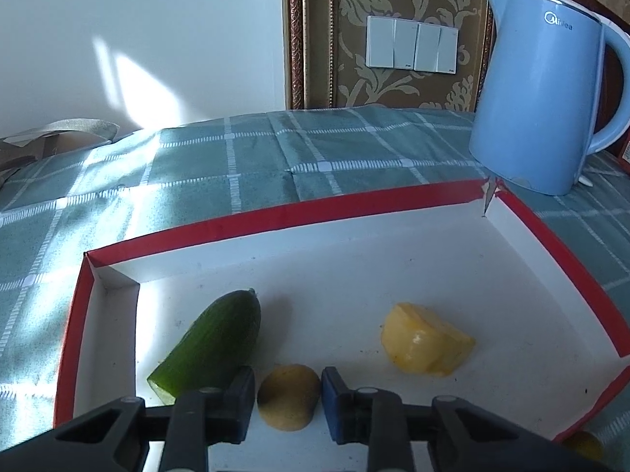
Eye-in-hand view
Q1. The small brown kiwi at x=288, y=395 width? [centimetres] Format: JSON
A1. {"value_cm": 2.4}

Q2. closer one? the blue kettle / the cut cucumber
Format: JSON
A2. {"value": "cut cucumber"}

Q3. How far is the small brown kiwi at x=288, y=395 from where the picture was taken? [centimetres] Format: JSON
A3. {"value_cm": 14.1}

